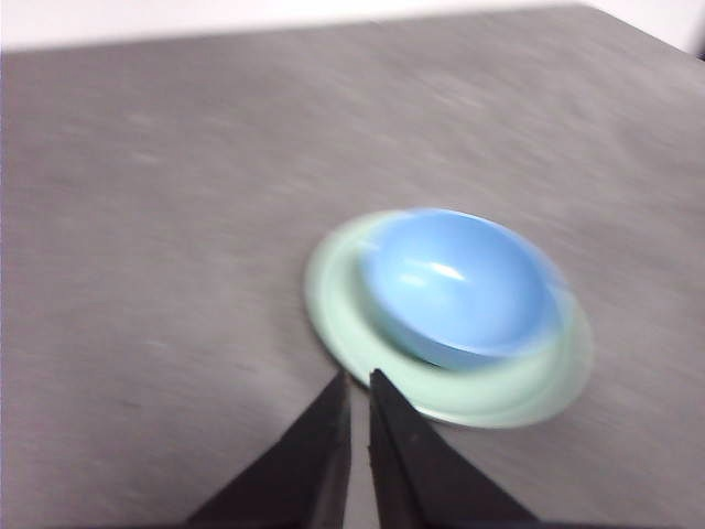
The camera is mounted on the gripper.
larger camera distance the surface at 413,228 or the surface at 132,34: The surface at 132,34
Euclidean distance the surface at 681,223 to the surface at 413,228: 0.33 meters
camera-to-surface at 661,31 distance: 1.22 meters
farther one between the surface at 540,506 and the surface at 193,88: The surface at 193,88
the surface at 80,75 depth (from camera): 0.59 meters
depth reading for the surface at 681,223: 0.54 meters
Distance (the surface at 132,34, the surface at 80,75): 0.12 meters
